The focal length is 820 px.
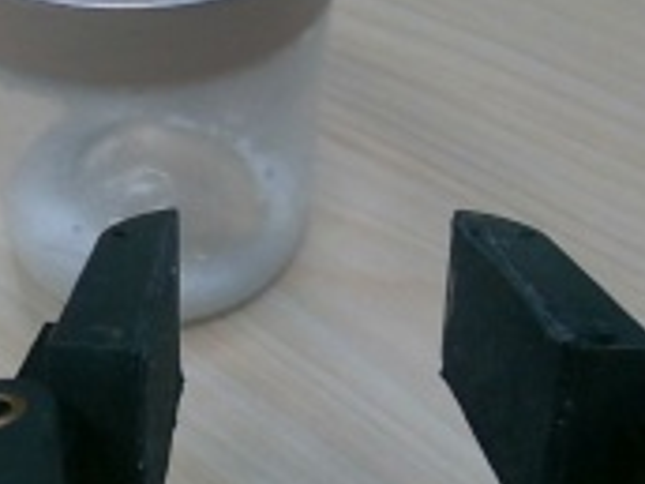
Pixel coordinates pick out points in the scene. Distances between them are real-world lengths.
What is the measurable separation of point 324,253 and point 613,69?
12.9cm

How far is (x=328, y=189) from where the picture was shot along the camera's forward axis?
230mm

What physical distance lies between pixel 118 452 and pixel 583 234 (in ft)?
0.591

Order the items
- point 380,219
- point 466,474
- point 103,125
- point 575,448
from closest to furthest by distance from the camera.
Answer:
1. point 575,448
2. point 103,125
3. point 466,474
4. point 380,219

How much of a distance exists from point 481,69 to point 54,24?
0.169 metres

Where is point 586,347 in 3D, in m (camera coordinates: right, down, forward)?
(0.023, 0.009, 0.075)

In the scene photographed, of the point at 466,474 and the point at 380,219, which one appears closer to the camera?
the point at 466,474

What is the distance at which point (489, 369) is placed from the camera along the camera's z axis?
0.304ft

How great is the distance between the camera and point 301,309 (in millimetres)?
203

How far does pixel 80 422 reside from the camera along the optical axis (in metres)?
0.072

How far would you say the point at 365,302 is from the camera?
20.6 centimetres

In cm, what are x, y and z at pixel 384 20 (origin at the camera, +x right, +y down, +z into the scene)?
(2.1, -7.7, 28.3)

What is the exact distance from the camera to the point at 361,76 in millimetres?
262

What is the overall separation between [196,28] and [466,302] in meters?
0.071

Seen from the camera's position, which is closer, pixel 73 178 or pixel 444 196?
pixel 73 178

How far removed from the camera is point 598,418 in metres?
0.077

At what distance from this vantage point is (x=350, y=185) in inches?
9.10

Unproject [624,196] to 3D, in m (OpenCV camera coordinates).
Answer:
(0.085, -0.013, 0.239)

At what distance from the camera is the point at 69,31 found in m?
0.135

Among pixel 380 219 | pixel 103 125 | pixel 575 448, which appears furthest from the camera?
pixel 380 219

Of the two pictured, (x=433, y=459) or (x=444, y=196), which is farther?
(x=444, y=196)

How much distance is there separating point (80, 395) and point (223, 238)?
113 mm

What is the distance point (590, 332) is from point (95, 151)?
0.110 metres
